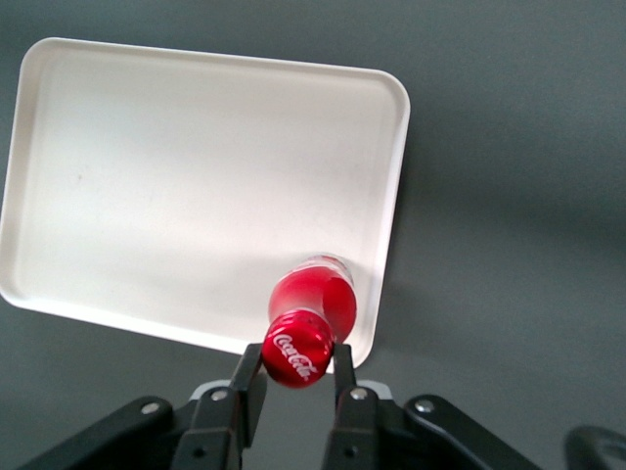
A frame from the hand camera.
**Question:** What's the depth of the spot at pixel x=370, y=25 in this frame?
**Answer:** approximately 31.1 cm

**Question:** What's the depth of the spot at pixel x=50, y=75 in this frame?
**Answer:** approximately 34.0 cm

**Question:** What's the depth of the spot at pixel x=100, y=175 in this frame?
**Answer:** approximately 34.2 cm

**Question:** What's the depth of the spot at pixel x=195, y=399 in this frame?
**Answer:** approximately 11.6 cm

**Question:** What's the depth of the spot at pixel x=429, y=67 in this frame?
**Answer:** approximately 30.5 cm

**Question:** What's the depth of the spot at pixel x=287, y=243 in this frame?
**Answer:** approximately 32.5 cm

